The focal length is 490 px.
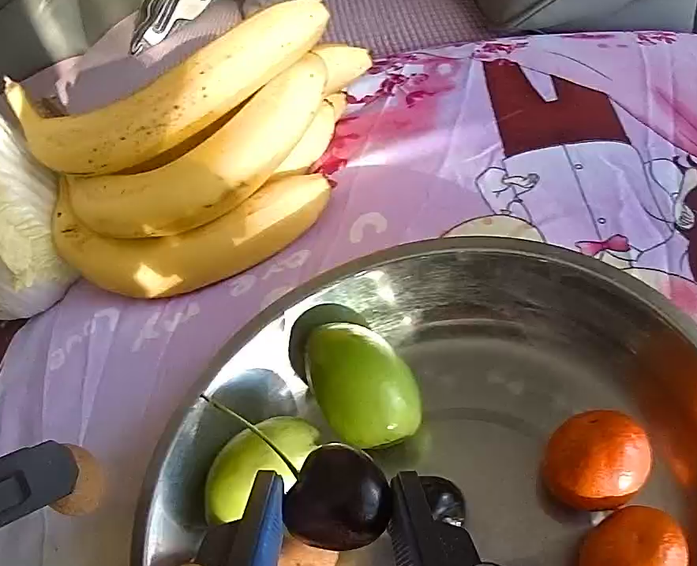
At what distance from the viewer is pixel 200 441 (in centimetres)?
18.1

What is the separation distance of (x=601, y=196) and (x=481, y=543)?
0.585 ft

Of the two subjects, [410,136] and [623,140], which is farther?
[410,136]

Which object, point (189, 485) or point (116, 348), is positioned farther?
point (116, 348)

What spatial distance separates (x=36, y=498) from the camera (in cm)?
11.4

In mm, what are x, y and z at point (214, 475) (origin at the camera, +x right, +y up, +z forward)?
(-49, -70, 163)

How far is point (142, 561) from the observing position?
146 mm

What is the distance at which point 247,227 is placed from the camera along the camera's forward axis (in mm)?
255

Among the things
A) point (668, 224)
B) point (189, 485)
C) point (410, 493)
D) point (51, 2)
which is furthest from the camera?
point (51, 2)

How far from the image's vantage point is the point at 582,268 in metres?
0.170

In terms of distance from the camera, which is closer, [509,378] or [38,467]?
[38,467]

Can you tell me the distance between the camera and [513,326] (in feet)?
0.635

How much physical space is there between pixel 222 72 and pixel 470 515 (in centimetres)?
22.8

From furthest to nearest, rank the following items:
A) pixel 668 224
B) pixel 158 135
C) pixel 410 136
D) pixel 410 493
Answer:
1. pixel 410 136
2. pixel 158 135
3. pixel 668 224
4. pixel 410 493

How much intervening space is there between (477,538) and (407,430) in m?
0.048

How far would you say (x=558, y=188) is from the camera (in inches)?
9.32

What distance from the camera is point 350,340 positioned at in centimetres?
18.1

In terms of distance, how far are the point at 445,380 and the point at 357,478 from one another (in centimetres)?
9.0

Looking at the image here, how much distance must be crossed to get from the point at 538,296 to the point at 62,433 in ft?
0.833

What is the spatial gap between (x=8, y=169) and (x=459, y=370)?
0.262m

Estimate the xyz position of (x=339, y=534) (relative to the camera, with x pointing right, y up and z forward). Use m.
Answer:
(-0.002, -0.061, 0.107)

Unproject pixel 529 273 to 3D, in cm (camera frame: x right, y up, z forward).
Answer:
(7.1, 0.5, 18.3)

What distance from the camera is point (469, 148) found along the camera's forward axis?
271 millimetres
